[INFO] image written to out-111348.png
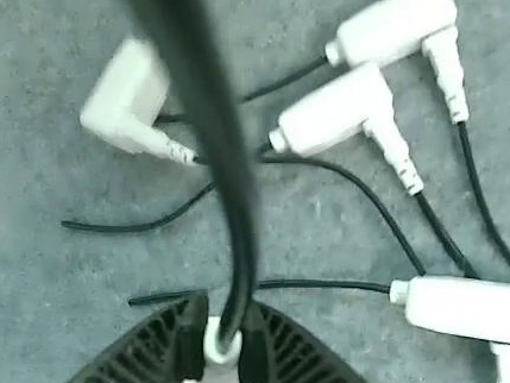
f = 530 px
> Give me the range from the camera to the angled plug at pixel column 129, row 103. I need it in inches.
Measured from the camera, the angled plug at pixel column 129, row 103 is 10.1 in away.
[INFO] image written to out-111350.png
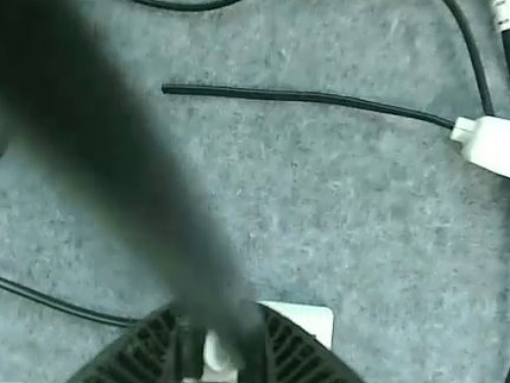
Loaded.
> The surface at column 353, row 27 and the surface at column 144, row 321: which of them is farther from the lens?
Between the surface at column 353, row 27 and the surface at column 144, row 321, the greater distance from the camera belongs to the surface at column 353, row 27.
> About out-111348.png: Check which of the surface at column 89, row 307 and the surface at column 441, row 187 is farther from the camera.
Ranking the surface at column 89, row 307 and the surface at column 441, row 187 by depth, the farther comes out as the surface at column 89, row 307.
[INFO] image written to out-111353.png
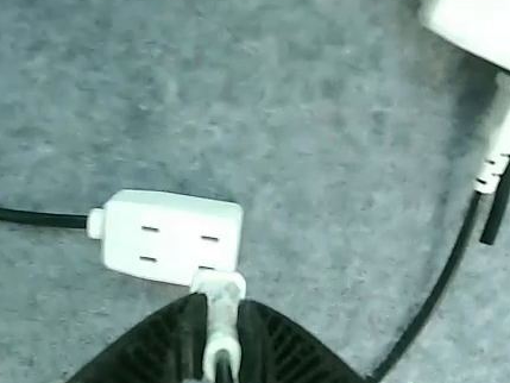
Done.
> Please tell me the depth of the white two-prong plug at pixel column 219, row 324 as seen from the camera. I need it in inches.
From the lens, the white two-prong plug at pixel column 219, row 324 is about 4.9 in away.
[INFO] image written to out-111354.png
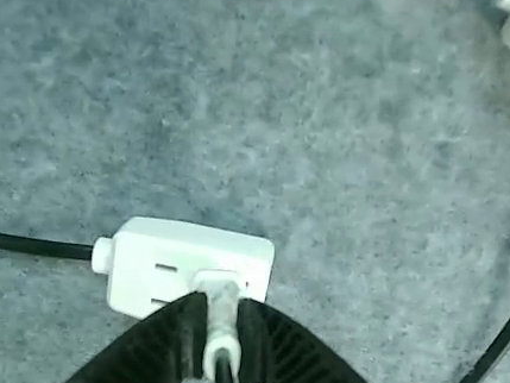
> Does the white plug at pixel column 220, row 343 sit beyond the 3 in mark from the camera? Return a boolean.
true
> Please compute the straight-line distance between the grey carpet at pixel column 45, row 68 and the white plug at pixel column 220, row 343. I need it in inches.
The real-world distance between the grey carpet at pixel column 45, row 68 and the white plug at pixel column 220, row 343 is approximately 3.9 in.
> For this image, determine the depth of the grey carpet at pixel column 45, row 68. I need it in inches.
The picture puts the grey carpet at pixel column 45, row 68 at a depth of 6.4 in.
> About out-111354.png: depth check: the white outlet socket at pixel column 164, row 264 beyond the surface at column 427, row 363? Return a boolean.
false
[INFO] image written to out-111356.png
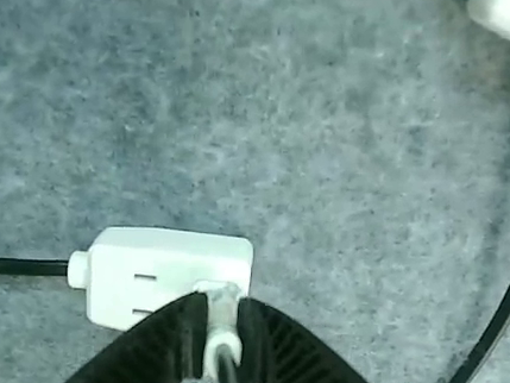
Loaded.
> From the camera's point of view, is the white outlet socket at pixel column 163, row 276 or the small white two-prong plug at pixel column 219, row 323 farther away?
For the small white two-prong plug at pixel column 219, row 323 versus the white outlet socket at pixel column 163, row 276, the deeper object is the white outlet socket.
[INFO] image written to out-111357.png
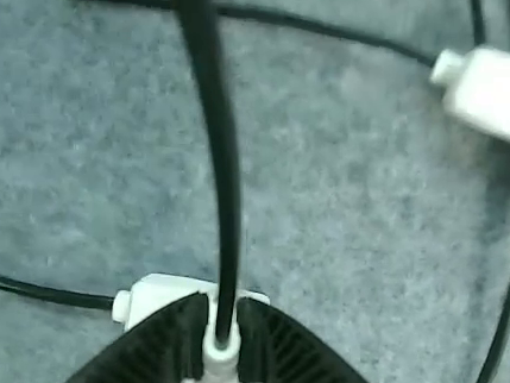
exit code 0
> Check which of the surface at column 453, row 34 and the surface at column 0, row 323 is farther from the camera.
Given the surface at column 453, row 34 and the surface at column 0, row 323, the farther one from the lens is the surface at column 0, row 323.
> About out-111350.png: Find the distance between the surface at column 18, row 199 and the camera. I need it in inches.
From the look of it, the surface at column 18, row 199 is 10.6 in from the camera.
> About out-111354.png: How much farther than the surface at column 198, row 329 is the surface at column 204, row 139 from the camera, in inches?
From the viewpoint, the surface at column 204, row 139 is farther than the surface at column 198, row 329 by approximately 1.9 in.
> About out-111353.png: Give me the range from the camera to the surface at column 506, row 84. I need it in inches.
The camera's distance to the surface at column 506, row 84 comes out to 6.7 in.
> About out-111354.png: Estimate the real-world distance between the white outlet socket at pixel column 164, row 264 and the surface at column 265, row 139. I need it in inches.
The 3D distance between the white outlet socket at pixel column 164, row 264 and the surface at column 265, row 139 comes to 1.9 in.
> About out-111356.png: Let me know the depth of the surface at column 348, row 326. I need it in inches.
The estimated depth of the surface at column 348, row 326 from the camera is 7.0 in.
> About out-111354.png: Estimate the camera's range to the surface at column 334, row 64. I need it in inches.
The surface at column 334, row 64 has a depth from the camera of 6.2 in.
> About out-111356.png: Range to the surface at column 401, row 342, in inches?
The surface at column 401, row 342 lies at roughly 7.1 in from the camera.
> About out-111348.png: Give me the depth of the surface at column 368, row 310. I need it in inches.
From the lens, the surface at column 368, row 310 is about 9.5 in away.
